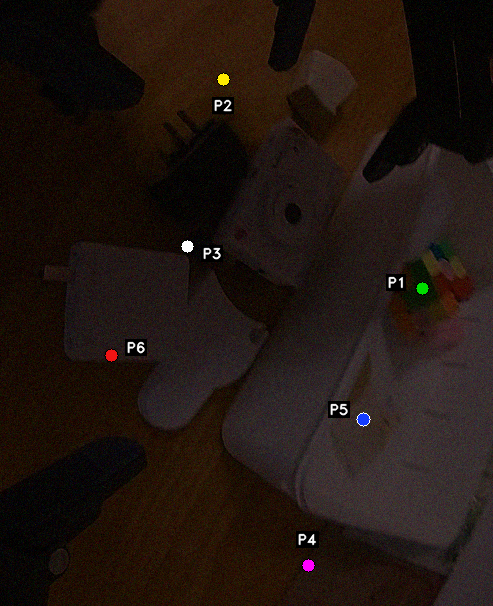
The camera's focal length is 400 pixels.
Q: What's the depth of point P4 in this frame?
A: 28.9 centimeters.
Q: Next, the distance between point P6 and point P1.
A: 22.9 centimeters.
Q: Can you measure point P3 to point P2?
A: 11.8 centimeters.
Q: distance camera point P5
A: 28.3 centimeters.
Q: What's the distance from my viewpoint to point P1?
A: 28.4 centimeters.
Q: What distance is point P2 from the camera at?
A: 23.4 centimeters.
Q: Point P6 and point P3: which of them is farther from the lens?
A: Point P3.
